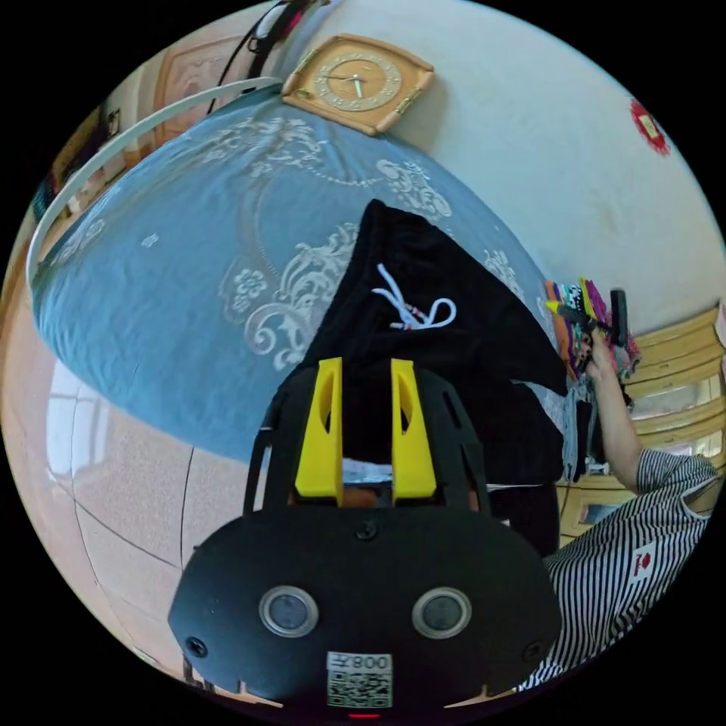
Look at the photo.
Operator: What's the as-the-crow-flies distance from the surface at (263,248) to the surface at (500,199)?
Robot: The distance of the surface at (263,248) from the surface at (500,199) is about 1779 millimetres.
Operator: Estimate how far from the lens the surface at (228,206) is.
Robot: From where the picture was taken, the surface at (228,206) is about 429 millimetres away.
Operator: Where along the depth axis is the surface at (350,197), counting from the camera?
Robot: The surface at (350,197) appears at a camera distance of 629 millimetres.
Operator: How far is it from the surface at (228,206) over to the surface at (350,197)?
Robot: Measured in 3D, the distance from the surface at (228,206) to the surface at (350,197) is 427 millimetres.
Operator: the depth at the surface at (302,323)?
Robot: Seen from the camera, the surface at (302,323) lies at a depth of 481 millimetres.
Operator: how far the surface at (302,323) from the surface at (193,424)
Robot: The distance of the surface at (302,323) from the surface at (193,424) is about 332 millimetres.
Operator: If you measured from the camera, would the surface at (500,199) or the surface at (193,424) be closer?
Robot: Between the surface at (500,199) and the surface at (193,424), the one more in the foreground is the surface at (193,424).
